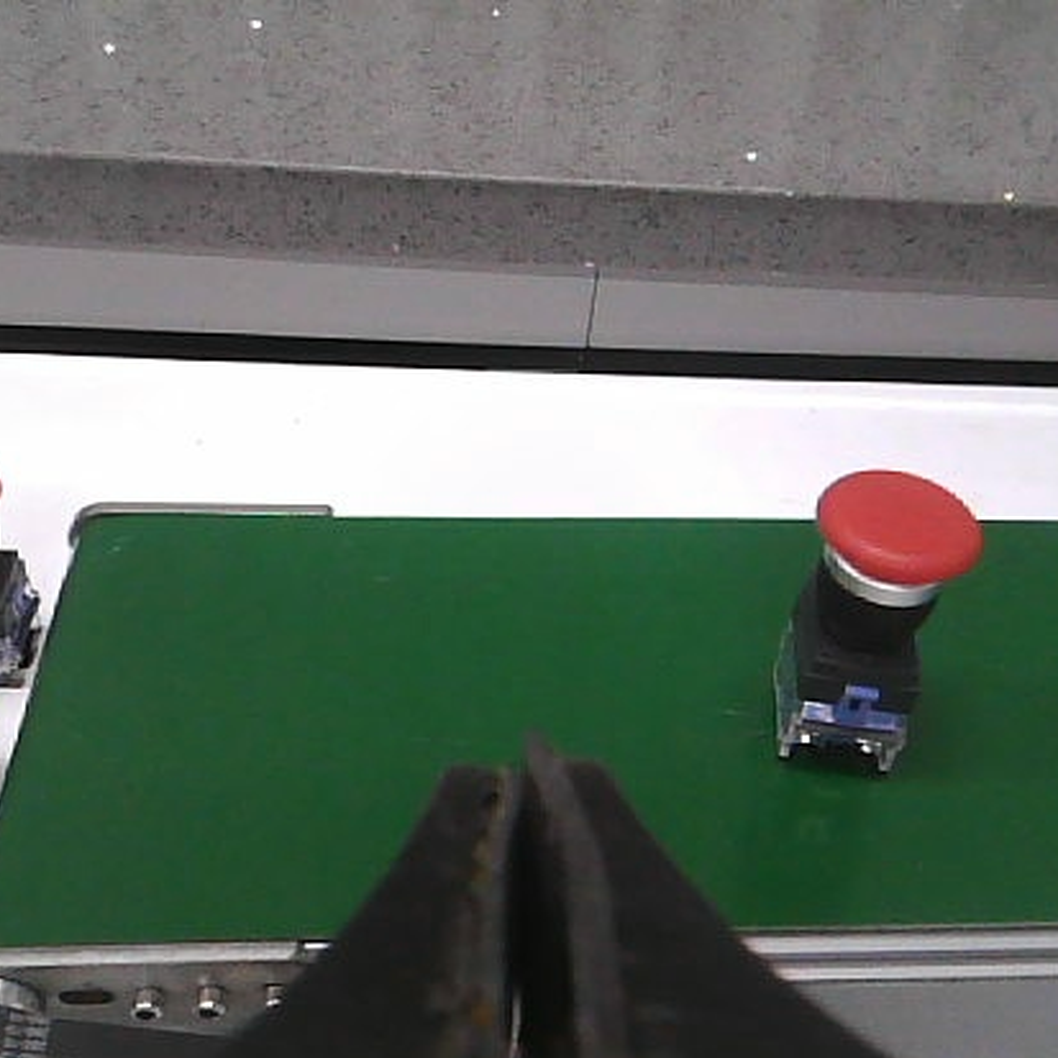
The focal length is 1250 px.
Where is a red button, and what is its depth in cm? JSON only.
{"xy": [890, 523], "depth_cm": 29.4}
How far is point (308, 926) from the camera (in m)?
0.289
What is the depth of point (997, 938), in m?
0.303
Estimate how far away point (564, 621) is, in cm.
36.9
